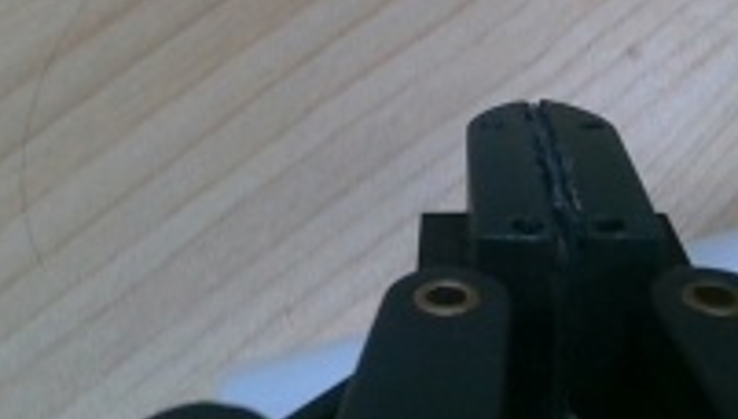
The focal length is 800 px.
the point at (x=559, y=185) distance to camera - 3.4 inches
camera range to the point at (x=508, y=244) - 3.1 inches
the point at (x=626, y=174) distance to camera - 3.4 inches
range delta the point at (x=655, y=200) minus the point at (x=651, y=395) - 2.1 inches
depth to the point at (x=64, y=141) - 5.7 inches
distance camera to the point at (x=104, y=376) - 5.2 inches
